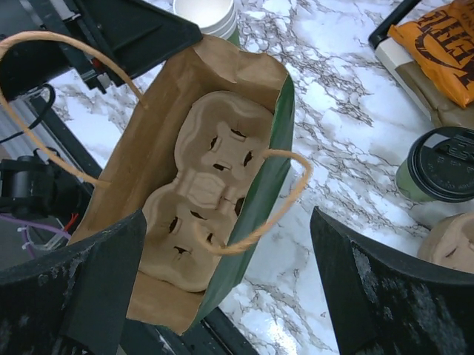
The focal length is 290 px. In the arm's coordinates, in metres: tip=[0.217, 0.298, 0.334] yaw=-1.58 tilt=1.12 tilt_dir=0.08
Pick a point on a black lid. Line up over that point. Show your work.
Black lid: pixel (441, 155)
Where the gripper would land: (271, 240)
Offset right in the image ≈ 0.207 m
Offset up in the image ≈ 0.087 m
Image right, in the arm's axes = (cos(yaw), sin(yaw)) = (cos(-1.58), sin(-1.58)) = (-0.009, -1.000)
Image up, in the arm's axes = (-sin(yaw), cos(yaw)) = (1.000, -0.009)
Move = offset right · image right + offset up · image up = 0.207 · (-0.009, -1.000) + 0.087 · (1.000, -0.009) = (0.085, -0.208) m
Goal = tip + move = (0.217, 0.298) + (0.085, -0.208) = (0.302, 0.090) m
Length of the move = √(0.085² + (-0.208)²) = 0.225 m
Lined up before moving (within 0.02 m)? 0.225 ≥ 0.02, so no
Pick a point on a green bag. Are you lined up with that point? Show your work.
Green bag: pixel (141, 166)
Where the gripper would land: (271, 240)
Offset right in the image ≈ -0.109 m
Offset up in the image ≈ 0.064 m
Image right, in the arm's axes = (cos(yaw), sin(yaw)) = (cos(-1.58), sin(-1.58)) = (-0.009, -1.000)
Image up, in the arm's axes = (-sin(yaw), cos(yaw)) = (1.000, -0.009)
Move = offset right · image right + offset up · image up = -0.109 · (-0.009, -1.000) + 0.064 · (1.000, -0.009) = (0.065, 0.108) m
Goal = tip + move = (0.217, 0.298) + (0.065, 0.108) = (0.282, 0.406) m
Length of the move = √(0.065² + 0.108²) = 0.126 m
Lined up (within 0.02 m)? 0.126 ≥ 0.02, so no
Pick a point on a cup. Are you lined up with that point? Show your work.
Cup: pixel (215, 16)
Where the gripper would land: (271, 240)
Offset right in the image ≈ -0.056 m
Offset up in the image ≈ 0.299 m
Image right, in the arm's axes = (cos(yaw), sin(yaw)) = (cos(-1.58), sin(-1.58)) = (-0.009, -1.000)
Image up, in the arm's axes = (-sin(yaw), cos(yaw)) = (1.000, -0.009)
Move = offset right · image right + offset up · image up = -0.056 · (-0.009, -1.000) + 0.299 · (1.000, -0.009) = (0.300, 0.053) m
Goal = tip + move = (0.217, 0.298) + (0.300, 0.053) = (0.517, 0.351) m
Length of the move = √(0.300² + 0.053²) = 0.305 m
Lined up (within 0.02 m)? 0.305 ≥ 0.02, so no
